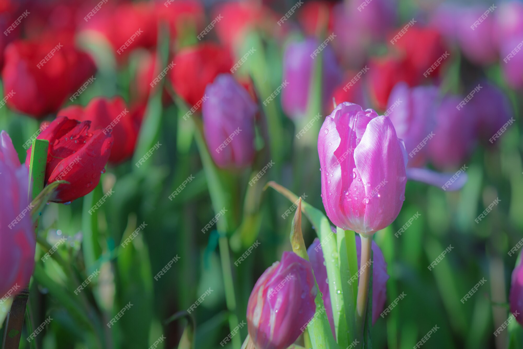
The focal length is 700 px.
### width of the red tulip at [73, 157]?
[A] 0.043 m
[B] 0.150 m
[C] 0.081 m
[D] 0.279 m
A

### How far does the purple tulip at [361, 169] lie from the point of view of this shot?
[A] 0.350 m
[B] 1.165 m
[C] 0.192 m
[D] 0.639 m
A

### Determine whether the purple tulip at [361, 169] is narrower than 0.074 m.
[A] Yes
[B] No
A

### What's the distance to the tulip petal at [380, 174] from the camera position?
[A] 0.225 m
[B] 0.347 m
B

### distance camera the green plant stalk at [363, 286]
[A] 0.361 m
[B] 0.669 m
A

